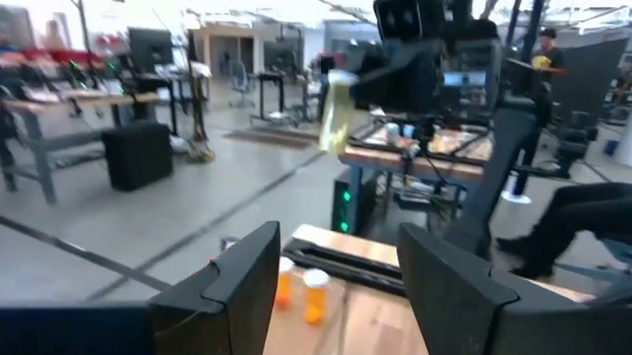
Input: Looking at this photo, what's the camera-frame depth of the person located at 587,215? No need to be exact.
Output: 6ft.
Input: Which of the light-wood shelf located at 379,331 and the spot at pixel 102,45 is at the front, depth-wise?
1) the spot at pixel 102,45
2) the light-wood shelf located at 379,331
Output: 2)
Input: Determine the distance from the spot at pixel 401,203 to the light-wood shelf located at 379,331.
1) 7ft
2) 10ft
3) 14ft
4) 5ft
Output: 1)
